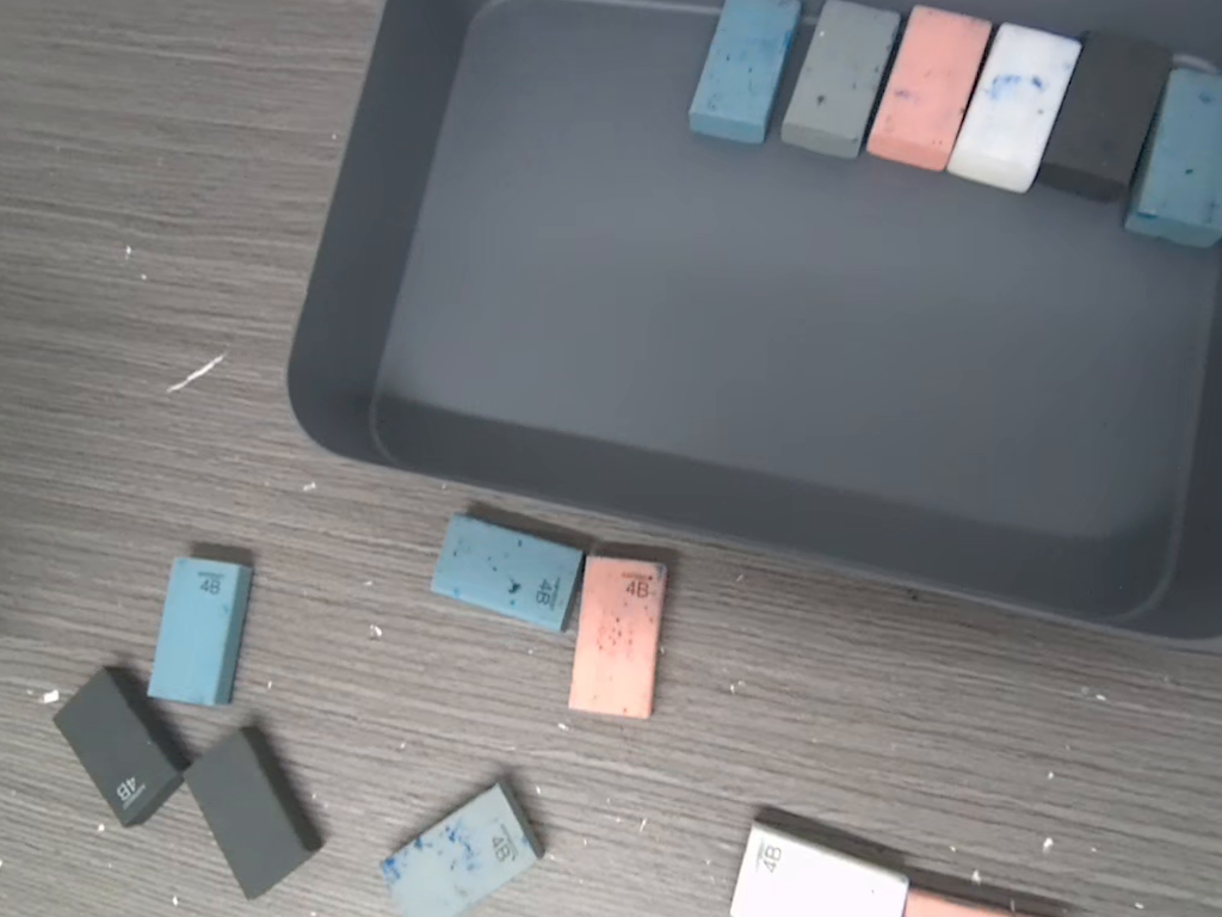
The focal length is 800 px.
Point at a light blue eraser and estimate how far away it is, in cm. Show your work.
Pixel: (513, 573)
Edge pixels: (442, 552), (573, 592)
Size in pixels = √((573 - 442)² + (592 - 552)²) = 137 px
Physical size ≈ 4.4 cm
Depth = focal length × physical size / size in pixels = 800 × 4.4 / 137 = 25.7 cm
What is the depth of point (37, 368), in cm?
30.4
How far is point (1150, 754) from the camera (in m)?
0.223
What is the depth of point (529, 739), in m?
0.252
